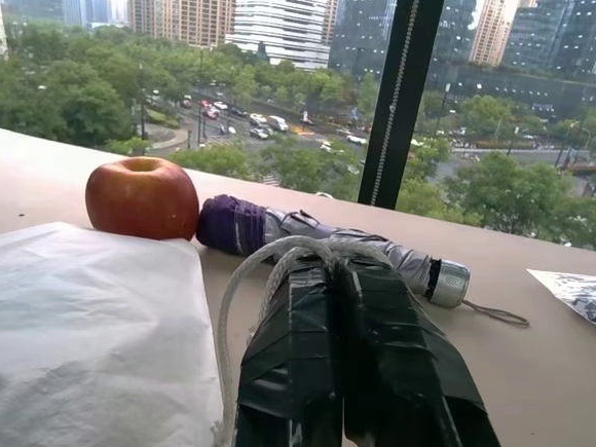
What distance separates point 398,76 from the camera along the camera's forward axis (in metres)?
0.733

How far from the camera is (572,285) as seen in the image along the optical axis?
369 mm

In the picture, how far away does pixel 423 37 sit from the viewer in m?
0.705

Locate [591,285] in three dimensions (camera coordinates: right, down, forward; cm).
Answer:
(26.4, 5.6, 37.0)

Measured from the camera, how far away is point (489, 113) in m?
0.822

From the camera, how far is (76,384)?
0.144m

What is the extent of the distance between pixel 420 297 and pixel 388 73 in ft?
1.712

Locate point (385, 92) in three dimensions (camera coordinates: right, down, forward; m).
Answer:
(0.160, -0.238, 0.746)

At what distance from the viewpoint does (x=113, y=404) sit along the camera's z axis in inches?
5.57

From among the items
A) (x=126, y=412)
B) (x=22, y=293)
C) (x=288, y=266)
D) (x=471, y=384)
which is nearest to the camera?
(x=471, y=384)

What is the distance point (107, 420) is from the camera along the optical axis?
0.136m

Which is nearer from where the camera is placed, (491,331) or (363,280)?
(363,280)

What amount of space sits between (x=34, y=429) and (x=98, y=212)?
0.222 m

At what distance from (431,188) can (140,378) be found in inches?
32.25

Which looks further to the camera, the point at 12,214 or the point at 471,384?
the point at 12,214

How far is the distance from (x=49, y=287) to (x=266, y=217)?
185 mm

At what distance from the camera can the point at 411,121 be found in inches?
30.07

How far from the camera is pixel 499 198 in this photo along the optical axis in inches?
34.33

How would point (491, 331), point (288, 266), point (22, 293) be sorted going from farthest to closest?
point (491, 331) → point (22, 293) → point (288, 266)

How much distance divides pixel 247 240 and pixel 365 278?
283 mm

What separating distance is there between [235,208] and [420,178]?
618 mm

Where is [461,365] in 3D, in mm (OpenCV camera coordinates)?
(25, 21, 62)
